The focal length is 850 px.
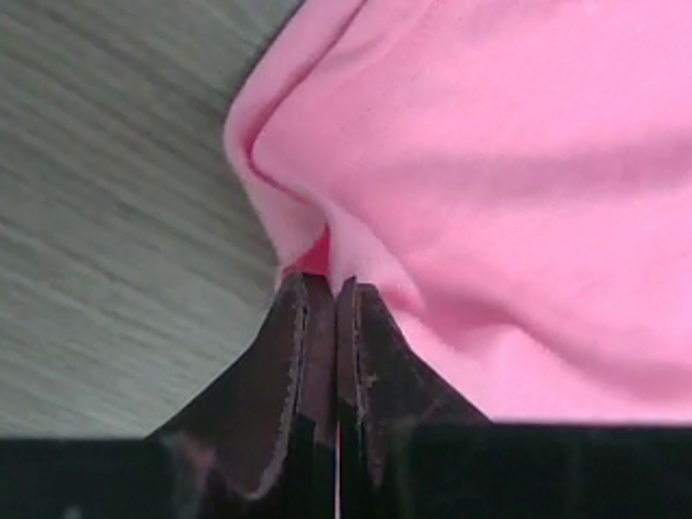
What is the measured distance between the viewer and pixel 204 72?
0.541 ft

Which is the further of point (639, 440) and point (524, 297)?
point (524, 297)

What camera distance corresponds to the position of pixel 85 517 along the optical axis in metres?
0.03

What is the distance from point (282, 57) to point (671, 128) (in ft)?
0.32

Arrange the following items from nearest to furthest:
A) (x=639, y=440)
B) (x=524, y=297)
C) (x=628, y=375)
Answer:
(x=639, y=440) → (x=524, y=297) → (x=628, y=375)

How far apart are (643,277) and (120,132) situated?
13.5 cm

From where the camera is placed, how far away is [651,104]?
0.20 meters

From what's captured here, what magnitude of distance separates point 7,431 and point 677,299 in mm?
167

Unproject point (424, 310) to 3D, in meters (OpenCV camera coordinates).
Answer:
(0.019, 0.012, 0.200)

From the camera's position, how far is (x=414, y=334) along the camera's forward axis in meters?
0.20

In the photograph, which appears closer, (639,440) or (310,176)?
(639,440)

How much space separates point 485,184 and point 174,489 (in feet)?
0.55

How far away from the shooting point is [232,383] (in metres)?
0.10

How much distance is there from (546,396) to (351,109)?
0.09 m

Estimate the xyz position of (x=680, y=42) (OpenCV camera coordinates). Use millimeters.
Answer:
(78, -51, 194)

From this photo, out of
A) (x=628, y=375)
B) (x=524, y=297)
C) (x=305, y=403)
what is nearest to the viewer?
(x=305, y=403)

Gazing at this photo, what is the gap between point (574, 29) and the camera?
0.18m

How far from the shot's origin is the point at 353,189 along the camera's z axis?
184mm

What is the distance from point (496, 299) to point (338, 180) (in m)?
0.05

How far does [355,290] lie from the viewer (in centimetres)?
13.3

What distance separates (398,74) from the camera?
0.18 meters

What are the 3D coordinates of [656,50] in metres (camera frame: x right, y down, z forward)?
(0.072, -0.048, 0.193)

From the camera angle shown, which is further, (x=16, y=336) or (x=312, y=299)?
(x=16, y=336)
